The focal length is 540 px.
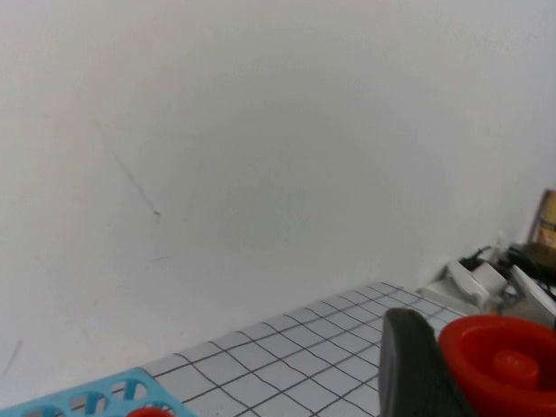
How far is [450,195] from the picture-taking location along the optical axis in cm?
99.5

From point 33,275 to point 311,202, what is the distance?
337mm

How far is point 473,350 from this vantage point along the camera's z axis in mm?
108

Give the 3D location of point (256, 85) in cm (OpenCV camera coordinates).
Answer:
(-2.1, -11.8, 52.8)

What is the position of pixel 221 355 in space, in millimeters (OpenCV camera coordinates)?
(-60, 157, 583)

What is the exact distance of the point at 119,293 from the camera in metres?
0.48

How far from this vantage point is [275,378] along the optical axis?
1.851 ft

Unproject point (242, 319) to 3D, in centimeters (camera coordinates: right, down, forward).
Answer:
(-4.1, 12.8, 63.0)

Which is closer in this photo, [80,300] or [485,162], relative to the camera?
[80,300]

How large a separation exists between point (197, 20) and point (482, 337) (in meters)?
0.40

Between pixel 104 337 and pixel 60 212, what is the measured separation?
131 mm

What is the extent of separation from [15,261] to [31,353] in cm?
8.3

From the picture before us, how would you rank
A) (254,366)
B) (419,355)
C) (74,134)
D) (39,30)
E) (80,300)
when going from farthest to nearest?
(254,366)
(80,300)
(74,134)
(39,30)
(419,355)

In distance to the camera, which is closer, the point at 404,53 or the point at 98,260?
the point at 98,260

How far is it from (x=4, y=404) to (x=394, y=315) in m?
0.41

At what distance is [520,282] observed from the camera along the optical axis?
1040 millimetres

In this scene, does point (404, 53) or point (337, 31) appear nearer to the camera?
point (337, 31)

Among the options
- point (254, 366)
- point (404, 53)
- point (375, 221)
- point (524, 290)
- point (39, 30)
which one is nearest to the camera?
point (39, 30)

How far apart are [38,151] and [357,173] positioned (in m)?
0.43

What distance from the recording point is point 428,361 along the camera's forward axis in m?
0.09

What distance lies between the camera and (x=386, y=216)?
831 mm

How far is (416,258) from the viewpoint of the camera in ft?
3.19

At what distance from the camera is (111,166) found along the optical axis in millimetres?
436
